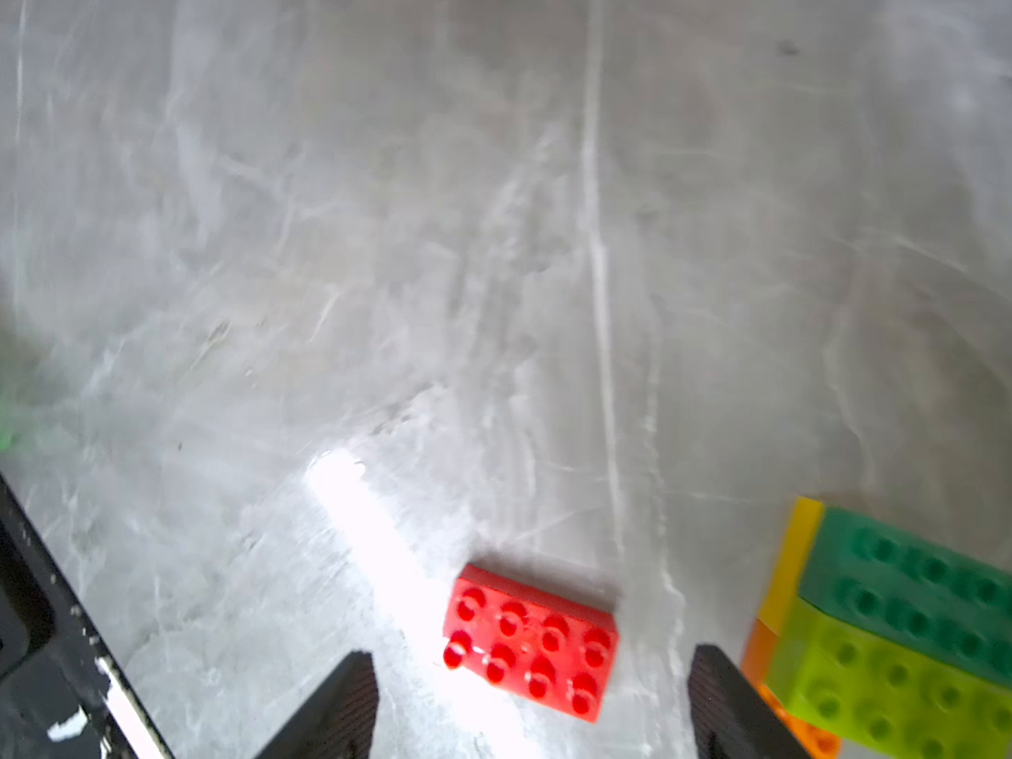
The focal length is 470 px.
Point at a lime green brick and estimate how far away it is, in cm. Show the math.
Position in the image: (855, 684)
Edges: (873, 748), (915, 652)
Size in pixels = sqrt((915 - 873)^2 + (748 - 652)^2) = 105 px
Physical size: about 3.1 cm
Depth = focal length * physical size / size in pixels = 470 * 3.1 / 105 = 13.9 cm
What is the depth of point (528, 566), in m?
0.194
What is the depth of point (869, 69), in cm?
19.2
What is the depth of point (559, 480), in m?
0.195
